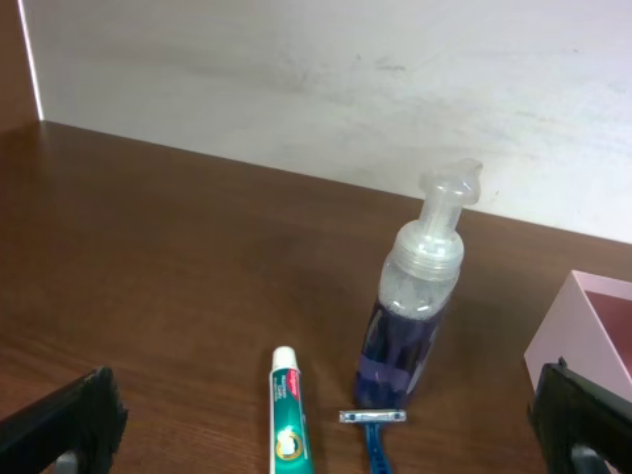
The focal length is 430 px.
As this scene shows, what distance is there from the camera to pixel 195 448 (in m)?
0.261

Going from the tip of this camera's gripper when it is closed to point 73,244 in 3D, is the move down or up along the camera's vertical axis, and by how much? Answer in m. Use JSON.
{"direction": "up", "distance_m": 0.027}

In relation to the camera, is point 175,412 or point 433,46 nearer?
point 175,412

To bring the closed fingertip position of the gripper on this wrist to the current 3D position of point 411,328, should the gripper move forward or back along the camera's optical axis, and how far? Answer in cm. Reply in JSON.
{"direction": "forward", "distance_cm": 15.5}

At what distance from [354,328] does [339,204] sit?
0.236 meters

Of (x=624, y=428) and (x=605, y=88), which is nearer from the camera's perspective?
(x=624, y=428)

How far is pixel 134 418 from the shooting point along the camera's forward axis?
274 millimetres

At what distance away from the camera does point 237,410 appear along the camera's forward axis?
0.943ft

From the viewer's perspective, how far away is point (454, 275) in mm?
245

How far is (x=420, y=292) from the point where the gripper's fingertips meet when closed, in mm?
158

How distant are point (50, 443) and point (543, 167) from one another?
2.040 feet

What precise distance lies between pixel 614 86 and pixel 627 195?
15.2 centimetres

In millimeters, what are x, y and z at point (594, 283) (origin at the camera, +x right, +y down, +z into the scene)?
(210, 35, 312)

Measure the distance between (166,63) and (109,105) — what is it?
0.392 feet

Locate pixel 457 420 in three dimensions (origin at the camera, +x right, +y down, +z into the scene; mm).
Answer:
(101, 131, 301)

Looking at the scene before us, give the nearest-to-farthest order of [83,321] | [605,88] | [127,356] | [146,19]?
[127,356] → [83,321] → [605,88] → [146,19]

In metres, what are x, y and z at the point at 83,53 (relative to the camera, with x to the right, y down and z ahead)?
(-0.330, -0.262, 0.617)

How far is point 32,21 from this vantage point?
608mm

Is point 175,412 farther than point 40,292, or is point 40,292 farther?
point 40,292

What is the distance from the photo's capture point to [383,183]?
62.5cm

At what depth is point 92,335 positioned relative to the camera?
32.8 centimetres

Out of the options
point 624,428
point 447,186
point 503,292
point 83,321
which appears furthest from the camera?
point 503,292

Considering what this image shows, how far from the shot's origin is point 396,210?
584 mm

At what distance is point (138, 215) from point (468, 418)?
0.389 metres

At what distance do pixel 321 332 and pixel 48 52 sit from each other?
0.586m

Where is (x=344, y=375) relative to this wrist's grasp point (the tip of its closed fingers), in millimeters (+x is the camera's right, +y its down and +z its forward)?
(19, 72, 229)

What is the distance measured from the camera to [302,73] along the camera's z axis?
572 millimetres
